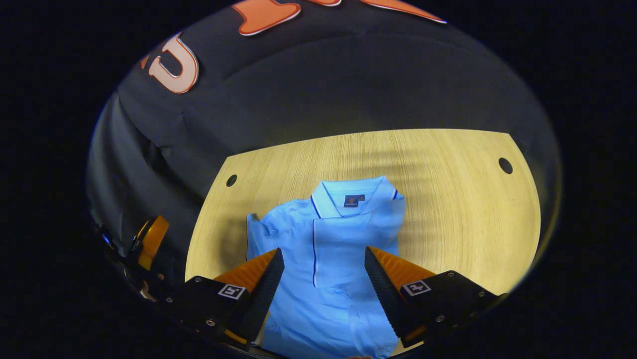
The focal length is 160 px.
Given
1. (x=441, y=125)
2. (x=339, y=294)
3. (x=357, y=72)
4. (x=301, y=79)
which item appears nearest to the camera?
(x=339, y=294)

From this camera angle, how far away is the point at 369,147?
385 mm

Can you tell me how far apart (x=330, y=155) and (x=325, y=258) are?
0.29 metres

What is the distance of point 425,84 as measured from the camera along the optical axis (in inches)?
8.16

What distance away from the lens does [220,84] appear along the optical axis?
0.24m

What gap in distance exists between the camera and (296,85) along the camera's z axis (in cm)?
27.1

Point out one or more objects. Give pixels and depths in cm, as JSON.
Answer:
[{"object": "light blue polo shirt", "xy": [338, 239], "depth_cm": 26.6}, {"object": "wooden table", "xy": [448, 199], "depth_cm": 23.3}]

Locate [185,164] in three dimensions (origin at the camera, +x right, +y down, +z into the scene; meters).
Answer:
(-0.595, -0.097, 0.518)

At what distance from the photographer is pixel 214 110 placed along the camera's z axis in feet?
1.06

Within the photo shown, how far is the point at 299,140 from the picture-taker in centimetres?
48.7

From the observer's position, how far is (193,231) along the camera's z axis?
448mm

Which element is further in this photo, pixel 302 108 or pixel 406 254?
pixel 302 108

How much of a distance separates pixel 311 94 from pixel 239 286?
0.37 metres

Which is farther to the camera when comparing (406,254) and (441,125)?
(441,125)

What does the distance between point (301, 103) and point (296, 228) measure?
317 mm

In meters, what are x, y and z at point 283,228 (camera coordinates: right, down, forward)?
(-0.076, 0.108, 0.326)

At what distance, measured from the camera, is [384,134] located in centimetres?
39.2

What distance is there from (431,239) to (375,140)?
30.2 centimetres
